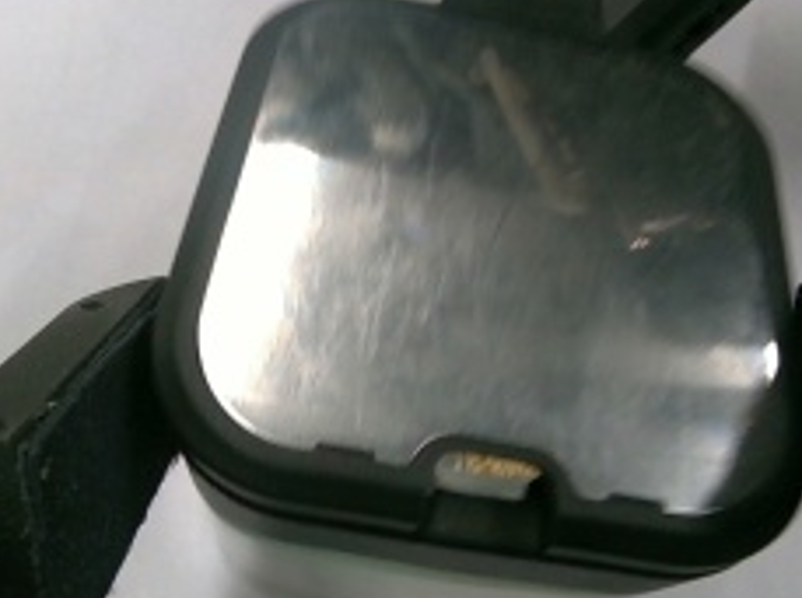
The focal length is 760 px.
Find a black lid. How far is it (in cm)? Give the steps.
Position in the image: (478, 309)
Opposite edges: (188, 233), (782, 331)
Span in the image = √((782 − 188)² + (331 − 233)²) = 602 px
True span ≈ 6.5 cm
Depth = focal length × true span / span in the image = 760 × 6.5 / 602 = 8.2 cm
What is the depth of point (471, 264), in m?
0.082
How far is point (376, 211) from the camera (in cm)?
8.3
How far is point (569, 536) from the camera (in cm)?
7.2
